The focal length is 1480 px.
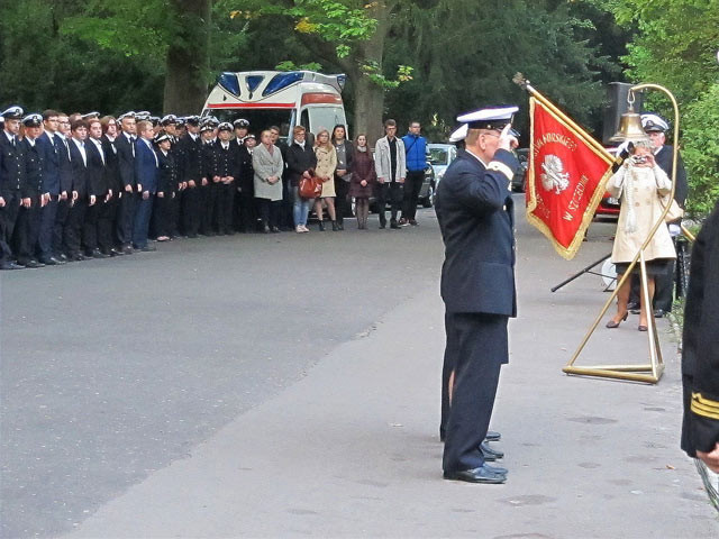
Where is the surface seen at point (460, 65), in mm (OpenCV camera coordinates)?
(3821, -7749, 56156)

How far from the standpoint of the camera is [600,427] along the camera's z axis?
366 inches

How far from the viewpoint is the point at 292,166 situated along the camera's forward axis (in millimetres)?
26703

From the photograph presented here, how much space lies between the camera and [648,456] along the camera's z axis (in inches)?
333

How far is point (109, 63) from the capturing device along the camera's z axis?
41438mm

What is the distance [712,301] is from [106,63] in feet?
127

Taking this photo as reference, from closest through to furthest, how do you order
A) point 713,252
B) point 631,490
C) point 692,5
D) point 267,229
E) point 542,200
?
point 713,252, point 631,490, point 542,200, point 692,5, point 267,229

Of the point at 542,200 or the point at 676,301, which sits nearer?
the point at 542,200

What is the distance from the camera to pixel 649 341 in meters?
11.3

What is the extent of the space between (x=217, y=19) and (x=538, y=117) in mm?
29810

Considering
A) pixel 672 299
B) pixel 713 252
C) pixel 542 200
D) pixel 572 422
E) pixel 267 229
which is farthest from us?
pixel 267 229

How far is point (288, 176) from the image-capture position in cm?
2703

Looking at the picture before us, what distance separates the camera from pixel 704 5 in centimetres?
2147

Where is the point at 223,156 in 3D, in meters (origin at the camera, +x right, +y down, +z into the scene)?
(-2.36, -1.95, 25.58)

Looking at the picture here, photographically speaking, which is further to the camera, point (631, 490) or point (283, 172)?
point (283, 172)

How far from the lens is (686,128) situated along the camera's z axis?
57.7 ft

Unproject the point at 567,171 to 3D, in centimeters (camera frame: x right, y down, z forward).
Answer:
(163, -77, 1159)

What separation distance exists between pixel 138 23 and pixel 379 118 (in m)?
14.1

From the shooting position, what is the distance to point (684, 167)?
49.5 feet

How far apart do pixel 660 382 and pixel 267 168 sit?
15894 mm

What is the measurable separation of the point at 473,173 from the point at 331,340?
5.12 meters

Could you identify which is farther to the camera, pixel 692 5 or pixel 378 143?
pixel 378 143

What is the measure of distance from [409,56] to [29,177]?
3512 centimetres
